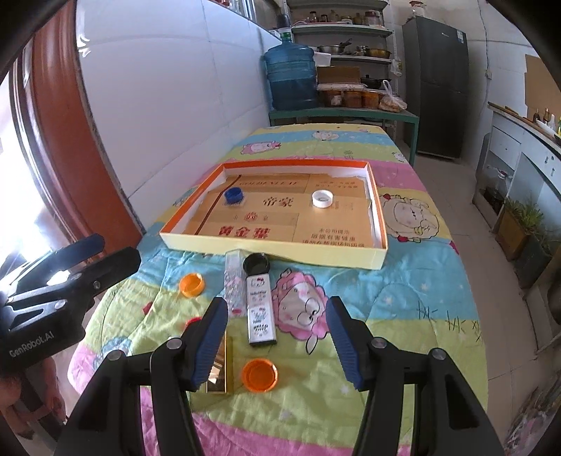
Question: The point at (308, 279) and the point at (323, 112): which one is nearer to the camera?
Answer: The point at (308, 279).

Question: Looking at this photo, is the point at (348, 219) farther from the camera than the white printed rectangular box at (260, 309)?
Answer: Yes.

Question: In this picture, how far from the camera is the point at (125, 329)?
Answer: About 20.8 centimeters.

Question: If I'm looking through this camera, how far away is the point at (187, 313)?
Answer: About 22.3 centimeters.

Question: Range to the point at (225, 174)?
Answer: About 44.7 centimeters.

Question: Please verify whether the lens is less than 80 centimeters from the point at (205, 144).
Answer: Yes.

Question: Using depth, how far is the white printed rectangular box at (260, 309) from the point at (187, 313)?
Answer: About 9.1 centimeters.

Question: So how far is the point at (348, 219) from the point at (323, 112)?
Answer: About 93.4 centimeters.

